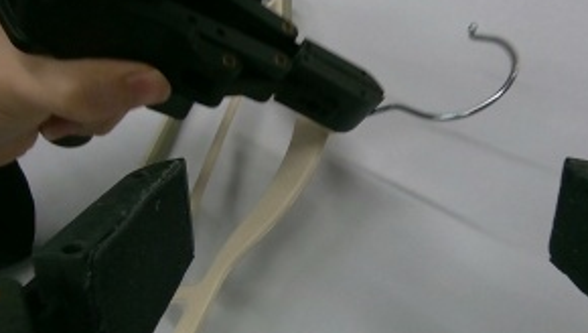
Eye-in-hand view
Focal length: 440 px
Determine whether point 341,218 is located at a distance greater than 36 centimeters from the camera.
No
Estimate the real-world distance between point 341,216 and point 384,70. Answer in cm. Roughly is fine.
~11 centimeters
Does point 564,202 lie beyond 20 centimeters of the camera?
No
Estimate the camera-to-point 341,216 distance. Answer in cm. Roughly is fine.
~21 centimeters
